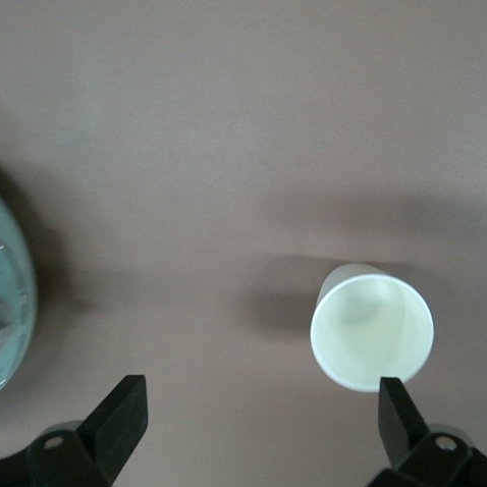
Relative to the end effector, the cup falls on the right.
